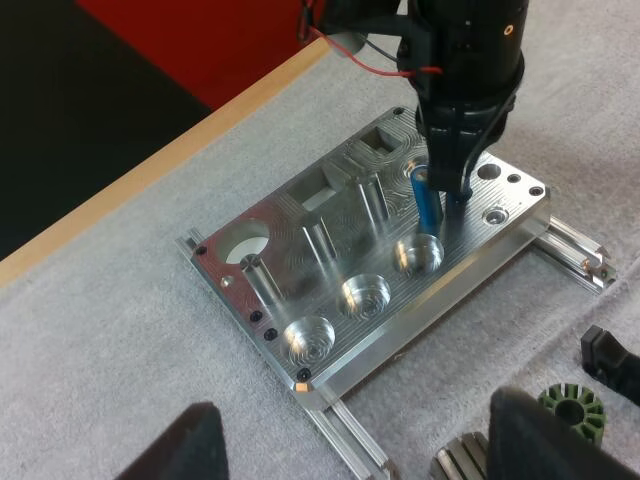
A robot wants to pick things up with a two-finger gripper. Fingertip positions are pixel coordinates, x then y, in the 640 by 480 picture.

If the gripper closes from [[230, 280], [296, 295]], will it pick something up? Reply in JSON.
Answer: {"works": true}

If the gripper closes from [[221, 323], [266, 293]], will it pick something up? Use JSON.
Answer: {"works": false, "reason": "finger_hits_object"}

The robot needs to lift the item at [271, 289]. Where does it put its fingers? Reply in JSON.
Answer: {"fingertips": [[242, 300], [287, 273]]}

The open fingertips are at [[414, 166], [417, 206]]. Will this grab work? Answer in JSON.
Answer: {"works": false, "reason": "misses"}

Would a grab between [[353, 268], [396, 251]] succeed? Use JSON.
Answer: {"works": false, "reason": "misses"}

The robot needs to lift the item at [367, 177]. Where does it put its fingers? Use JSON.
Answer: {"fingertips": [[355, 225], [393, 189]]}

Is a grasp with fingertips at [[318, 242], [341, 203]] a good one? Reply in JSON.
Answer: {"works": false, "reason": "finger_hits_object"}

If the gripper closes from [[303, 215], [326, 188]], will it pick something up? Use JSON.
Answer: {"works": false, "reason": "misses"}

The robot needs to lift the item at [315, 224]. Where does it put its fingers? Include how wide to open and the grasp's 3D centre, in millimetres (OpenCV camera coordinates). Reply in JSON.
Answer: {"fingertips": [[298, 256], [345, 237]], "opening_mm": 38, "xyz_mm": [-8, -3, 455]}

